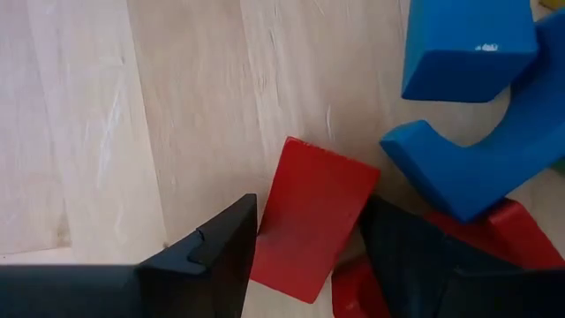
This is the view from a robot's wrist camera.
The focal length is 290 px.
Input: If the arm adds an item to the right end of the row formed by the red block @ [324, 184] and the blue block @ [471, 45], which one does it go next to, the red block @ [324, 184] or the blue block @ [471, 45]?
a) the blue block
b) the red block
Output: a
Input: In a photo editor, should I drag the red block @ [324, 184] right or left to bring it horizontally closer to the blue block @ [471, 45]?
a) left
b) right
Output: b
